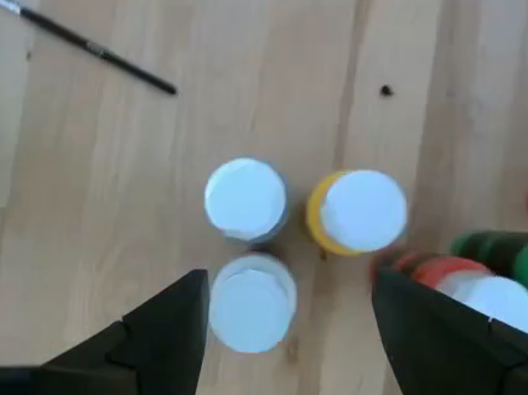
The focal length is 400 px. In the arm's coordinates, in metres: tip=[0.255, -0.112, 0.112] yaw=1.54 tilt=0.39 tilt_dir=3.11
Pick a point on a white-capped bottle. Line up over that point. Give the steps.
White-capped bottle: at (253, 303)
Going straight down, the gripper lands at: (282, 273)
Offset right in the picture ≈ -0.010 m
Offset up in the picture ≈ -0.009 m
Picture right, in the arm's axes = (cos(yaw), sin(yaw)) = (cos(1.54), sin(1.54)) = (0.031, 1.000)
Picture up, in the arm's axes = (-sin(yaw), cos(yaw)) = (-1.000, 0.031)
Move = offset right × picture right + offset up × picture up = -0.010 × (0.031, 1.000) + (-0.009) × (-1.000, 0.031) = (0.009, -0.010) m
Target = tip + move = (0.255, -0.112) + (0.009, -0.010) = (0.264, -0.122) m
Distance to move = √(0.009² + (-0.010)²) = 0.013 m
Lined up already (within 0.02 m)? 0.013 < 0.02, so yes
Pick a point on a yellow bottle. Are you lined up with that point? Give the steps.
Yellow bottle: at (356, 213)
Going straight down, the gripper lands at: (282, 273)
Offset right in the picture ≈ 0.023 m
Offset up in the picture ≈ 0.020 m
Picture right, in the arm's axes = (cos(yaw), sin(yaw)) = (cos(1.54), sin(1.54)) = (0.031, 1.000)
Picture up, in the arm's axes = (-sin(yaw), cos(yaw)) = (-1.000, 0.031)
Move = offset right × picture right + offset up × picture up = 0.023 × (0.031, 1.000) + 0.020 × (-1.000, 0.031) = (-0.019, 0.024) m
Target = tip + move = (0.255, -0.112) + (-0.019, 0.024) = (0.236, -0.088) m
Distance to move = √((-0.019)² + 0.024²) = 0.031 m
Lined up (within 0.02 m)? 0.031 ≥ 0.02, so no
